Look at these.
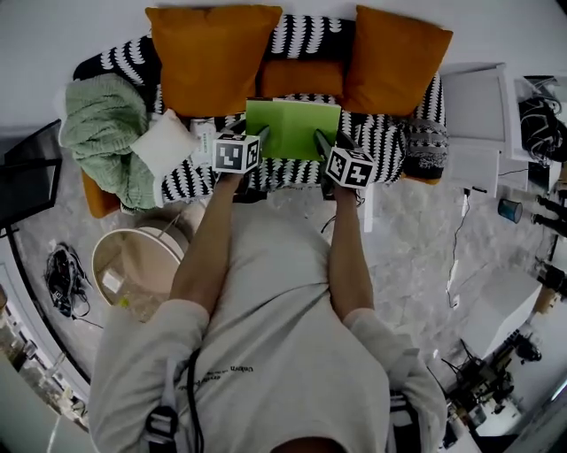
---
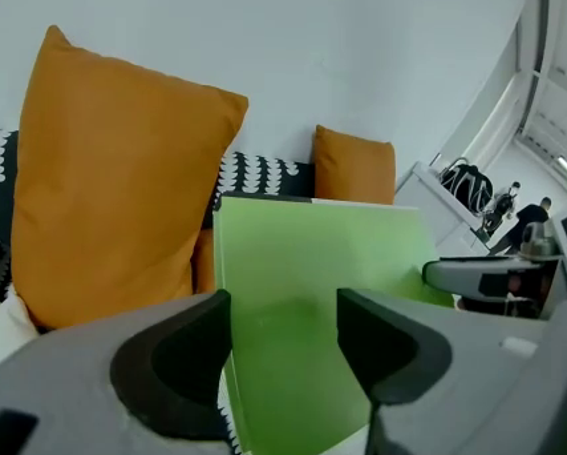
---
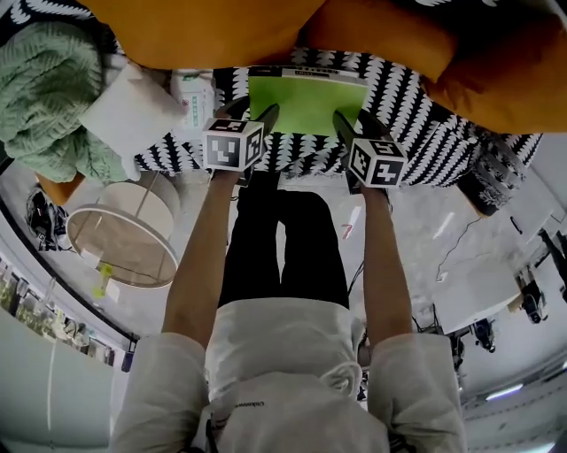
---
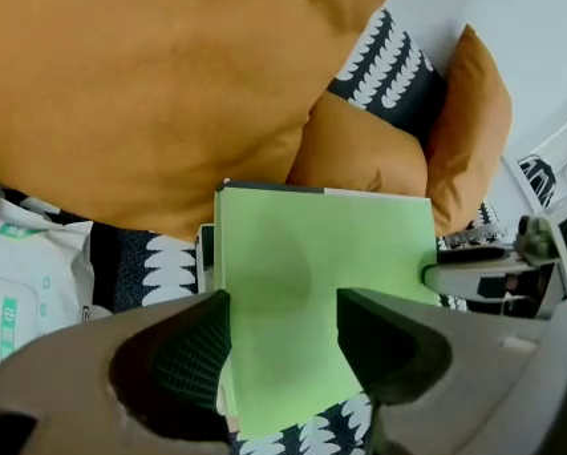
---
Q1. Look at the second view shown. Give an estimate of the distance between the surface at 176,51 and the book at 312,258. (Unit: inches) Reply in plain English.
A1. It comes to 16.4 in.

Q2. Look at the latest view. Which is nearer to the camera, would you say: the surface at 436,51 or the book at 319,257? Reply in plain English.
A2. The book at 319,257 is the nearer one.

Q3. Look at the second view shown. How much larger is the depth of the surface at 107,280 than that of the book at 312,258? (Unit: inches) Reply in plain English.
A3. 4.4 in behind.

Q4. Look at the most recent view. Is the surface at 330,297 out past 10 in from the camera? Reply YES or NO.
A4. NO.

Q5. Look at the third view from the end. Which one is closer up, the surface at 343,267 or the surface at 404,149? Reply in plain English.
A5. The surface at 343,267, it seems.

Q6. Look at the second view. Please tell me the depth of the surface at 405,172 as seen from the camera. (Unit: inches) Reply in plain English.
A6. Looks like 41.4 in.

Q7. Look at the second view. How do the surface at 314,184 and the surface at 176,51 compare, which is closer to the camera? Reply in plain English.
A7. The surface at 176,51 is closer to the camera.

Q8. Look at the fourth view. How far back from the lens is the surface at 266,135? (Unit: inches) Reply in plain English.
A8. Depth: 4.9 in.

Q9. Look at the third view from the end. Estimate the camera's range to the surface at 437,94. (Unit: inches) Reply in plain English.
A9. Around 25.2 in.

